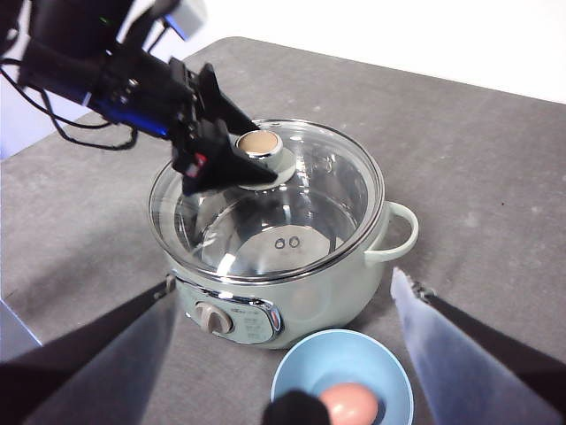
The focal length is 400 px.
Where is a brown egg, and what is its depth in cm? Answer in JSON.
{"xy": [350, 403], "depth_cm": 35.1}
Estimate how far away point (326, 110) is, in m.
0.759
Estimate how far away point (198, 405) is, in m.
0.403
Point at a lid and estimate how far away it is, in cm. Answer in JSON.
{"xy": [239, 235], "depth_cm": 50.8}
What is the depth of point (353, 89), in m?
0.802
